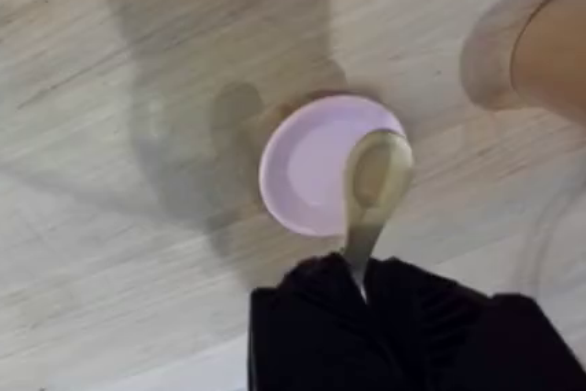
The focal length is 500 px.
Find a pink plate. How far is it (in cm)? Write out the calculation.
Position in the image: (314, 139)
Opposite edges: (283, 224), (360, 97)
Size in pixels = sqrt((360 - 283)^2 + (224 - 97)^2) = 149 px
Real size ≈ 7.6 cm
Distance = focal length * real size / size in pixels = 500 * 7.6 / 149 = 25.5 cm
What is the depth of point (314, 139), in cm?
25.4
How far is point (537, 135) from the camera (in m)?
0.280
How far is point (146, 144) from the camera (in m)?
0.248
